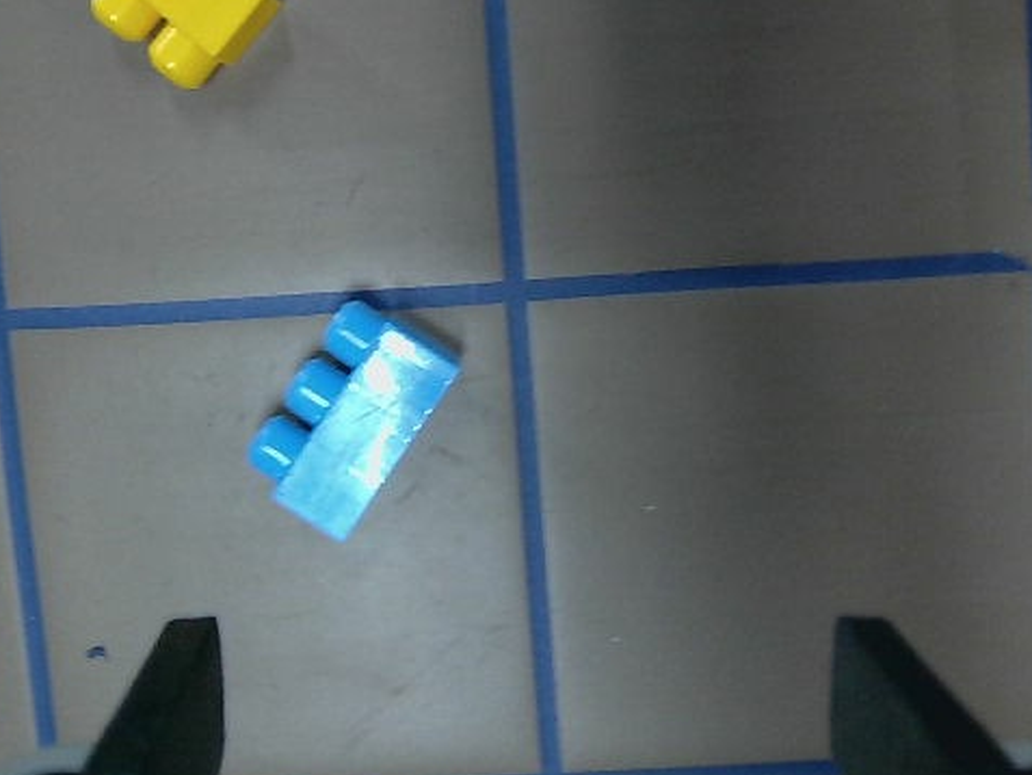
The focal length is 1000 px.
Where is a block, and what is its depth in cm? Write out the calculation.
Position in the image: (360, 405)
Edge pixels: (289, 507), (408, 327)
Apparent size = √((408 - 289)² + (507 - 327)²) = 216 px
Real size ≈ 9.5 cm
Depth = focal length × real size / apparent size = 1000 × 9.5 / 216 = 44.0 cm
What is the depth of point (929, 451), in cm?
46.2
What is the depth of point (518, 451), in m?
0.467
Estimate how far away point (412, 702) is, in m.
0.477
